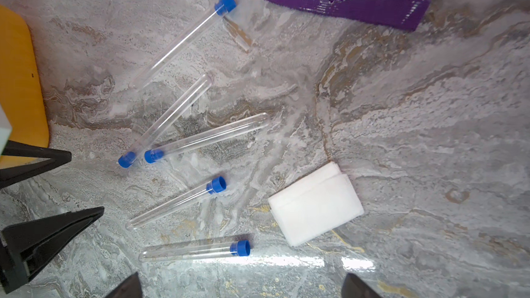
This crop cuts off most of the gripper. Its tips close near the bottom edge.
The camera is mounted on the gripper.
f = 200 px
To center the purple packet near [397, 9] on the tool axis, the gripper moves 125mm right and 122mm up.
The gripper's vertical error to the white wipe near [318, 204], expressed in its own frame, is 28mm down.
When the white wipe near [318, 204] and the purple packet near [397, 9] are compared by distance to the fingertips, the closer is the white wipe.
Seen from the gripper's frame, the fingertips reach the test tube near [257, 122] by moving 18mm right, 34mm up and 148mm forward.
